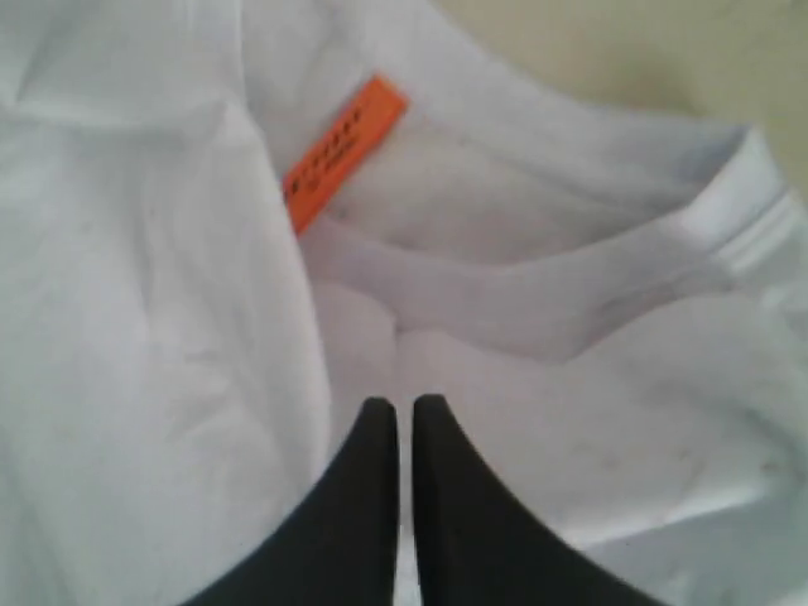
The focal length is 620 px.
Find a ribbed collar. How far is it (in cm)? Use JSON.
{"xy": [707, 229], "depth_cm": 17.0}
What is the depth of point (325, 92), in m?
0.195
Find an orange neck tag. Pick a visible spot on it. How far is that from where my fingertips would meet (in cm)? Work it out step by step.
Where the fingertips would meet: pixel (399, 442), depth ≈ 12.0 cm
Orange neck tag: pixel (345, 149), depth ≈ 19.1 cm
Ahead = object depth - fingertip depth = 19.1 - 12.0 = 7.1 cm
Right of the fingertips ≈ -1.7 cm
Down from the fingertips ≈ -7.1 cm
Distance = √(ahead² + right² + down²) = √(7.1² + (-1.7)² + (-7.1)²) = 10.2 cm
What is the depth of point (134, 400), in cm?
20.7
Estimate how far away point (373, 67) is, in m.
0.192
